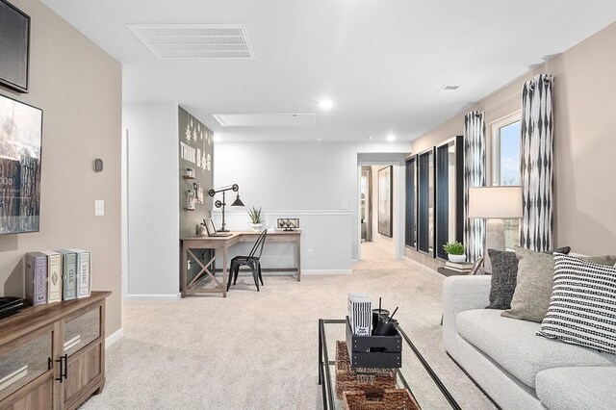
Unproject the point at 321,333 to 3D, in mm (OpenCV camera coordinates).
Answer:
(83, 768, 2182)

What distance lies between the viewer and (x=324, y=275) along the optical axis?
6133mm

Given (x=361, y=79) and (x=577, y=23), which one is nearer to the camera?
(x=577, y=23)

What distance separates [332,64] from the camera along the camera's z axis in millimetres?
3248

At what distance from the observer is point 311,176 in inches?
277

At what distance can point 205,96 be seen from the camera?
13.9ft

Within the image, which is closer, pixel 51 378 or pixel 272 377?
pixel 51 378

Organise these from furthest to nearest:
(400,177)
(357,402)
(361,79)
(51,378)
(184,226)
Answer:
(400,177)
(184,226)
(361,79)
(51,378)
(357,402)

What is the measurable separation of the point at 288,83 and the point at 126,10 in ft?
5.59

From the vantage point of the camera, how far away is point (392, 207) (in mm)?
9062

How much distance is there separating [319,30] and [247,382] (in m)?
2.48

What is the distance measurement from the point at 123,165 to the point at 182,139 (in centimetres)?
77

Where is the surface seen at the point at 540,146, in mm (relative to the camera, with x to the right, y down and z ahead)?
(1997, -500, 3135)

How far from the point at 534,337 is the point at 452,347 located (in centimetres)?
86

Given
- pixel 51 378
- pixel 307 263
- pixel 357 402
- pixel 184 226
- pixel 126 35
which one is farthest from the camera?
pixel 307 263

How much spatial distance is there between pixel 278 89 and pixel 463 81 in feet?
6.30

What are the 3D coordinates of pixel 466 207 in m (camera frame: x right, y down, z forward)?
(1.97, 0.03, 4.55)

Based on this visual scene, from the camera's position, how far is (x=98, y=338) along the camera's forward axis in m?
2.25

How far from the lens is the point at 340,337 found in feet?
10.2

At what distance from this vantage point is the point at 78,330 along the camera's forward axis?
6.73ft

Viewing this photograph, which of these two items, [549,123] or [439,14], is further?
[549,123]

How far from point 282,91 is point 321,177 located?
313 cm

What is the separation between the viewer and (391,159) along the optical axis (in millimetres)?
7633
